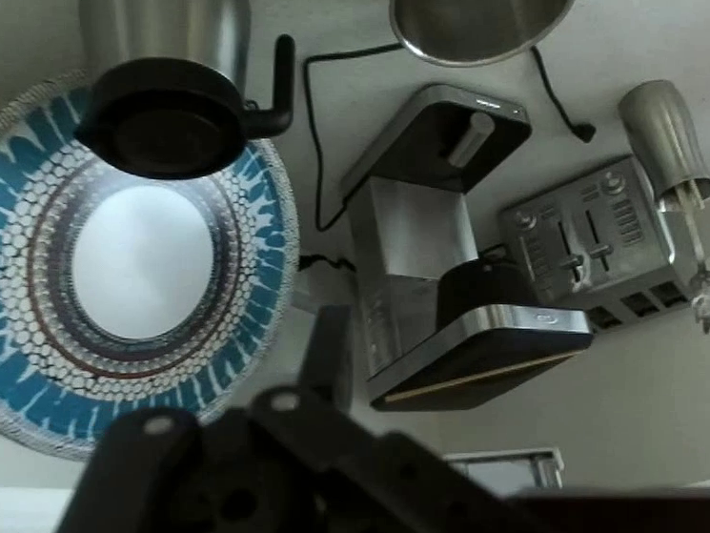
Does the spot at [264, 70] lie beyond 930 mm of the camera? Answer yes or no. no
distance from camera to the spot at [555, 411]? 1262 mm
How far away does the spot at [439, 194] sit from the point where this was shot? 978 mm
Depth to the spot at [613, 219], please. 1008 mm
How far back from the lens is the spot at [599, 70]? 850 mm
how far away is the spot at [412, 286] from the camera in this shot 885 mm
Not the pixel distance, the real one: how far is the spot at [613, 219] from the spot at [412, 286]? 345 mm
